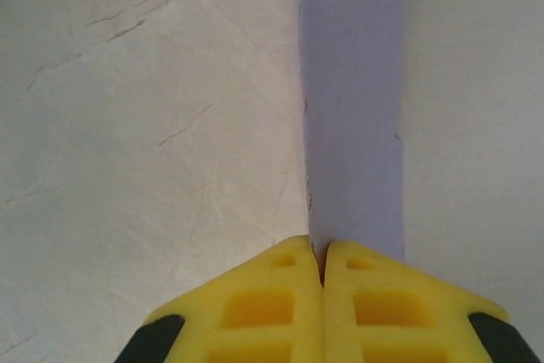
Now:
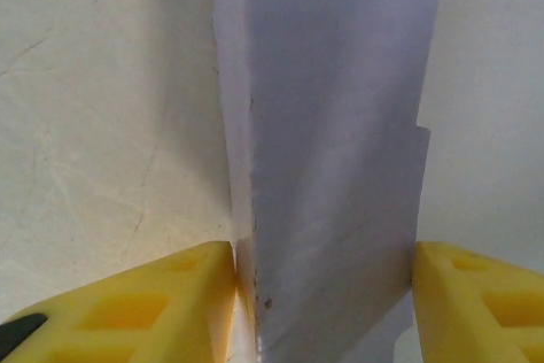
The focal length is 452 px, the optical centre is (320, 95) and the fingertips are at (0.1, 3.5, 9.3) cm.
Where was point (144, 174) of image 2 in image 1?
[275, 205]
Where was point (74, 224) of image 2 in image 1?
[225, 244]
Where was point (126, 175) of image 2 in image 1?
[263, 205]
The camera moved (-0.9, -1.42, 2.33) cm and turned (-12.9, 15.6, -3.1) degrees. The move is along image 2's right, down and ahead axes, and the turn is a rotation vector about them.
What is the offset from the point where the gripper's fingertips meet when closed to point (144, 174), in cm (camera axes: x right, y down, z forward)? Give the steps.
In image 1: (275, 205)
Lens distortion: small
With the camera's turn undone = (275, 205) rotated by (12.9, -15.6, 3.1) degrees = (143, 98)
Parallax in y = 98 - 174 = -76 px
Pixels from centre = 98 - 95 = 3 px
Depth = (focal length · move down - pixels from centre · move ahead) / parallax = (452 · (-1.42) - 3 · 2.33) / (-76) = (-641.84 - 6.99) / (-76) = -648.83 / (-76) = 8.5 cm
Right of the camera = (x - centre x) · depth / focal length = (144 - 320) · 8.5 / 452 = -3.3 cm
Down from the camera = (y - centre y) · depth / focal length = (174 - 95) · 8.5 / 452 = 1.5 cm
Offset = (right, down, depth) - fingertips = (-3.3, 1.5, 8.5) - (0.1, 3.5, 9.3) = (-3.4, -2.0, -0.8) cm
If I closed now, would that point be between the fingertips? no
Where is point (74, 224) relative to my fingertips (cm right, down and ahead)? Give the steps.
In image 1: (225, 244)
Lens distortion: small
With the camera's turn undone = (225, 244) rotated by (12.9, -15.6, 3.1) degrees = (87, 137)
Parallax in y = 137 - 224 = -87 px
Pixels from centre = 137 - 95 = 42 px
Depth = (focal length · move down - pixels from centre · move ahead) / parallax = (452 · (-1.42) - 42 · 2.33) / (-87) = (-641.84 - 97.86) / (-87) = -739.7 / (-87) = 8.5 cm
Right of the camera = (x - centre x) · depth / focal length = (74 - 320) · 8.5 / 452 = -4.6 cm
Down from the camera = (y - centre y) · depth / focal length = (224 - 95) · 8.5 / 452 = 2.4 cm
Offset = (right, down, depth) - fingertips = (-4.6, 2.4, 8.5) - (0.1, 3.5, 9.3) = (-4.7, -1.1, -0.8) cm
If I closed now, would that point be between the fingertips? maybe
